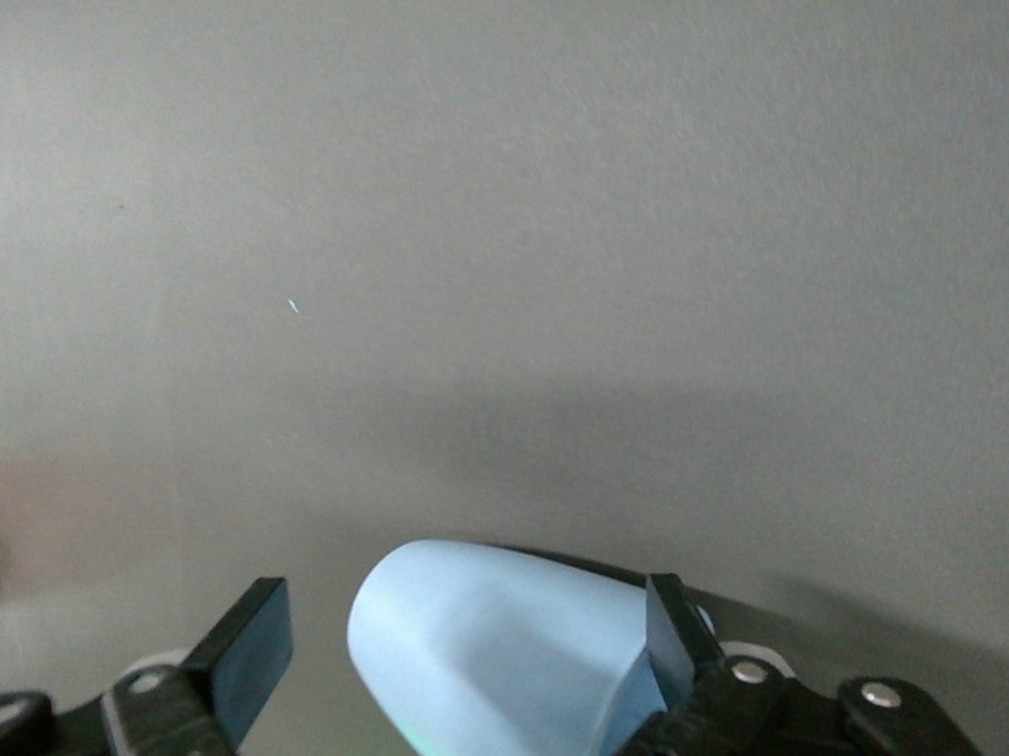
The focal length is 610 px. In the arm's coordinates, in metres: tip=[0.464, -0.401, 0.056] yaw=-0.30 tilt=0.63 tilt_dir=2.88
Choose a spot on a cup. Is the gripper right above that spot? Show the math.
Cup: at (505, 646)
Going straight down, the gripper lands at: (528, 579)
Offset right in the picture ≈ 0.007 m, after correcting for the viewing angle (in raw pixels, the point is left of the landing spot)
Offset up in the picture ≈ -0.009 m
Picture right, in the arm's axes = (cos(yaw), sin(yaw)) = (cos(-0.30), sin(-0.30)) = (0.955, -0.296)
Picture up, in the arm's axes = (-sin(yaw), cos(yaw)) = (0.296, 0.955)
Move = offset right × picture right + offset up × picture up = 0.007 × (0.955, -0.296) + (-0.009) × (0.296, 0.955) = (0.004, -0.011) m
New position = tip + move = (0.464, -0.401) + (0.004, -0.011) = (0.468, -0.412) m
Distance to move = √(0.004² + (-0.011)²) = 0.012 m
Lined up (within 0.02 m)? 0.012 < 0.02, so yes
